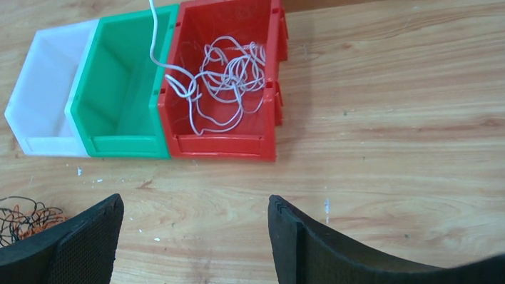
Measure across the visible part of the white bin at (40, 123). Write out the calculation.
Real span ≈ 18.6 cm
Opposite edges: (45, 155), (54, 28)
Apparent span = sqrt((54 - 45)^2 + (155 - 28)^2) = 127 px
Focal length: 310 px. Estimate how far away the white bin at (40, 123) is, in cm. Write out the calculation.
Depth = focal length * real span / apparent span = 310 * 18.6 / 127 = 45.4 cm
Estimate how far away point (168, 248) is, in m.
0.35
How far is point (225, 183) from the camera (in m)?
0.35
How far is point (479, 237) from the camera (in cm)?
25.5
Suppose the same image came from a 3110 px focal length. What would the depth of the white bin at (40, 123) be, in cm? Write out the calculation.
Depth = focal length * real span / apparent span = 3110 * 18.6 / 127 = 455.5 cm
